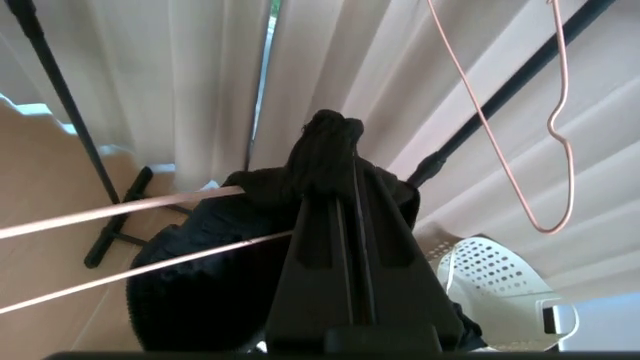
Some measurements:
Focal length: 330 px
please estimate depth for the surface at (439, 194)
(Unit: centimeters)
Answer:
97.9
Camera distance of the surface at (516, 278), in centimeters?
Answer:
119.9
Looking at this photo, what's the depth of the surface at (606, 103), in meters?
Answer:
0.601
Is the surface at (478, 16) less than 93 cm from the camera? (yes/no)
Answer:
Yes
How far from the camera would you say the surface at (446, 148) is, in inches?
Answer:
21.2
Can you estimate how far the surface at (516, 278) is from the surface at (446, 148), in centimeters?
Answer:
94.2
